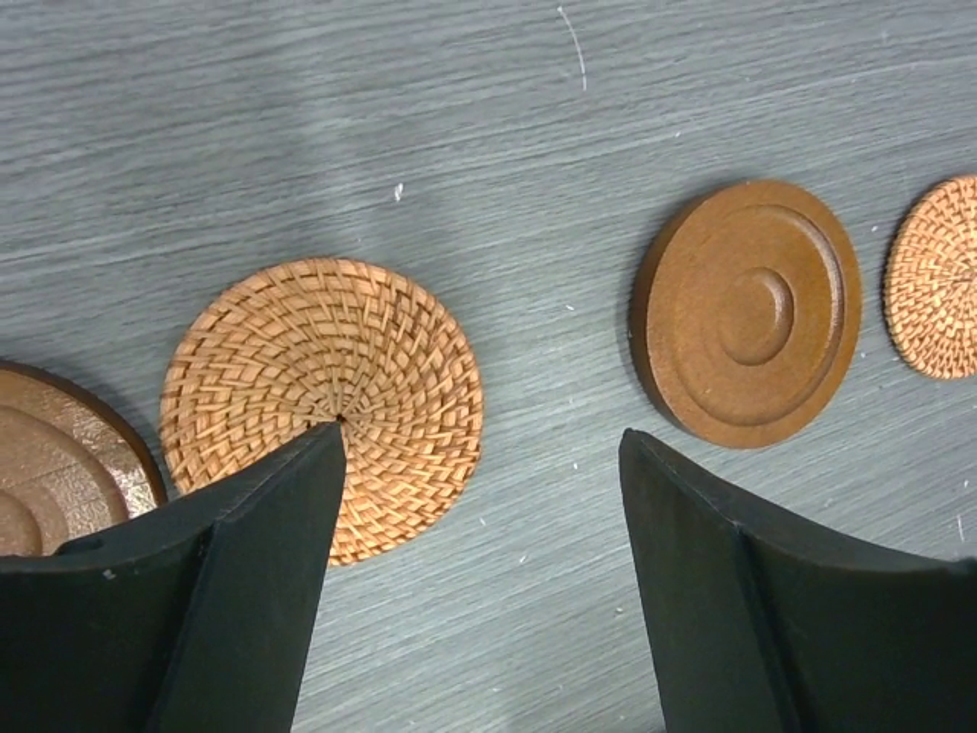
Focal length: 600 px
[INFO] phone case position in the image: No phone case in view.
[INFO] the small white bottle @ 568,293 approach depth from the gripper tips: Not found.
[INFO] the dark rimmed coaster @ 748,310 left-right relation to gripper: Right.
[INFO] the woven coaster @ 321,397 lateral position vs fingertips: 2.1 inches left.
